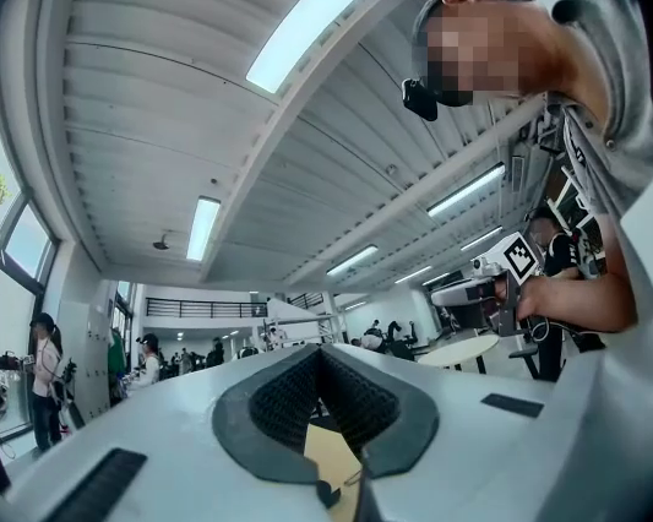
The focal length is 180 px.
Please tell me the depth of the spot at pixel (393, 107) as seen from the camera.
1271 mm
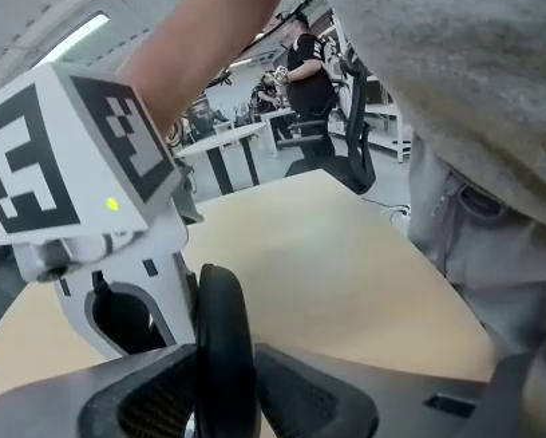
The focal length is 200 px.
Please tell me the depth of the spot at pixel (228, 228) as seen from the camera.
400 mm
